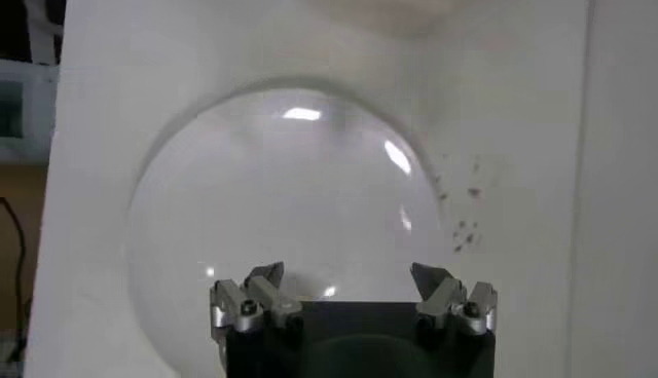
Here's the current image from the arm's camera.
distance camera point column 131, row 125
13.0 inches
does point column 51, row 162 sit closer to the lens than point column 579, row 150 does
(Y/N)
Y
Need the farther of point column 221, row 253 and point column 497, row 157 from the camera.
point column 497, row 157
From the camera's point of view, is point column 113, row 246 more than 7 inches away? (Y/N)
Y
If I'm looking through this camera, how far away is point column 136, row 354?
13.0 inches
Kindly provide the distance between point column 497, row 157 and point column 131, row 125.
16.0 inches
